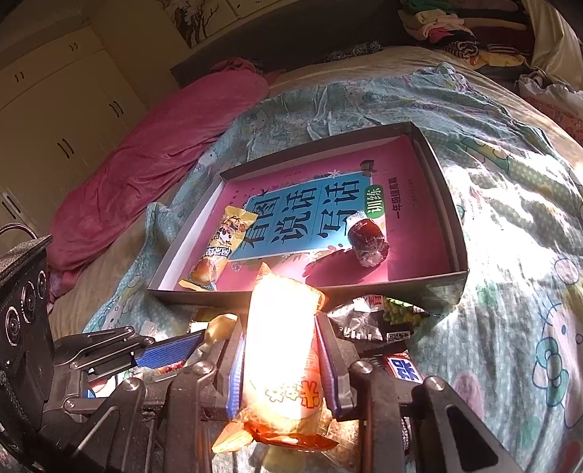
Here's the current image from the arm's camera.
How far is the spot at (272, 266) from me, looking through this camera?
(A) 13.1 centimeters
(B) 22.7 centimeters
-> B
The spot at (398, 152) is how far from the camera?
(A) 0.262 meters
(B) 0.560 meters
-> A
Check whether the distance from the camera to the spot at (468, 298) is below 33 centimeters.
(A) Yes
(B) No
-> A
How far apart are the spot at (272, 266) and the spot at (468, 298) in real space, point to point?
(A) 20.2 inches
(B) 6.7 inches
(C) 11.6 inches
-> B
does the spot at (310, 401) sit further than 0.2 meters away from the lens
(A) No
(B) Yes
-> A
